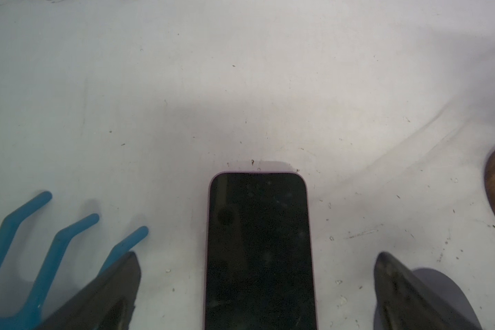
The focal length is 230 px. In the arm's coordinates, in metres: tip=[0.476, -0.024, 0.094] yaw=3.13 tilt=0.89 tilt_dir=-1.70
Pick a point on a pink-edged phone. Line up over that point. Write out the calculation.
Pink-edged phone: pixel (258, 289)
Spot straight below the gripper: (247, 256)
Offset right in the image ≈ 0.007 m
Offset up in the image ≈ -0.017 m
Image right, in the arm's axes = (cos(yaw), sin(yaw)) = (cos(3.13), sin(3.13)) = (-1.000, 0.012)
Image up, in the arm's axes = (-sin(yaw), cos(yaw)) = (-0.012, -1.000)
Move = offset right * image right + offset up * image up = 0.007 * (-1.000, 0.012) + (-0.017) * (-0.012, -1.000) = (-0.007, 0.017) m
Target = tip + move = (0.476, -0.024) + (-0.007, 0.017) = (0.469, -0.007) m
Distance to move = sqrt((-0.007)^2 + 0.017^2) = 0.018 m
Lined up already (within 0.02 m)? 0.018 < 0.02, so yes
